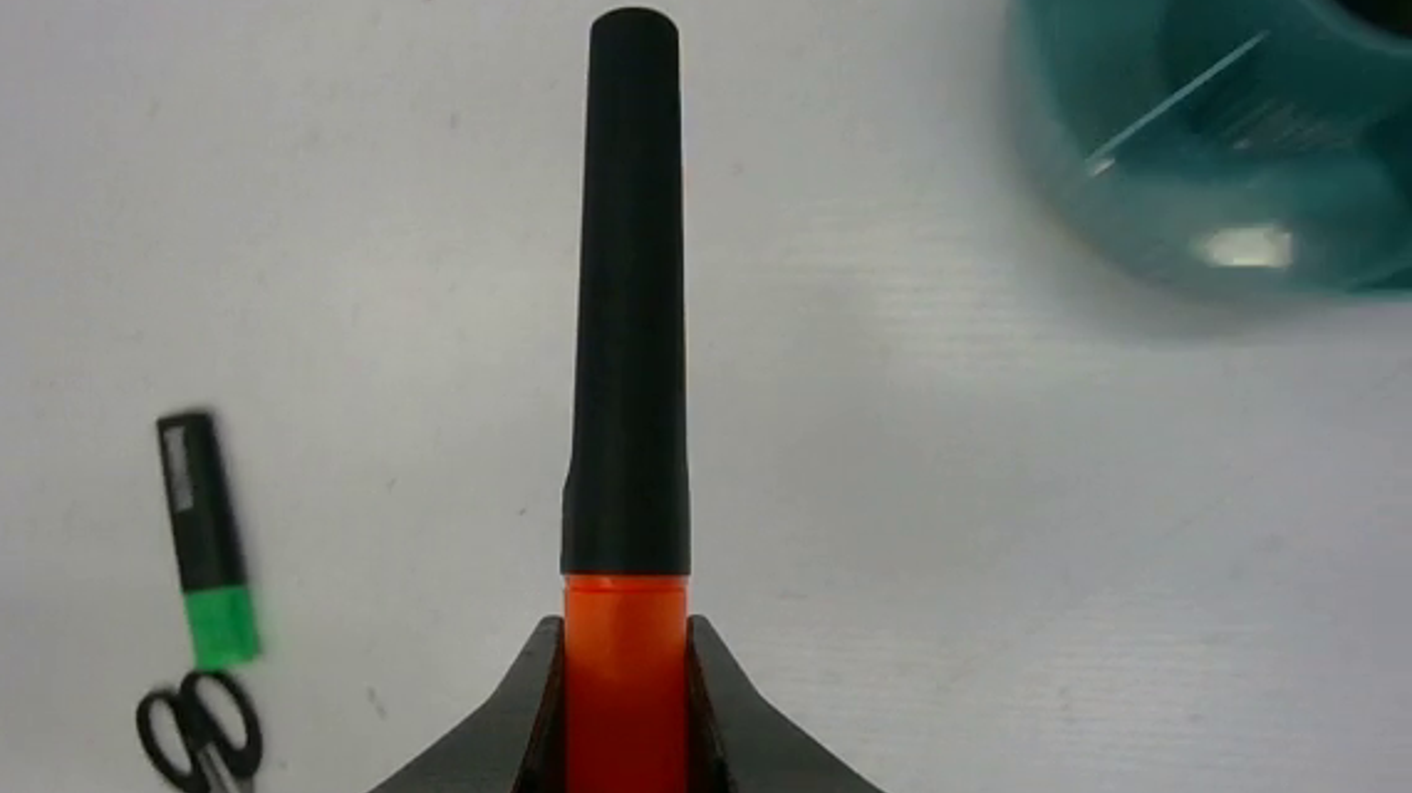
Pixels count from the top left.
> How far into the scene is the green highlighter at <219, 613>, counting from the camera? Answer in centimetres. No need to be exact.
39 cm.
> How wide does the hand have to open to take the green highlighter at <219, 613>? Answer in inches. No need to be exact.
1 in.
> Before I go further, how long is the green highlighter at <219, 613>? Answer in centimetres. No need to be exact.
10 cm.
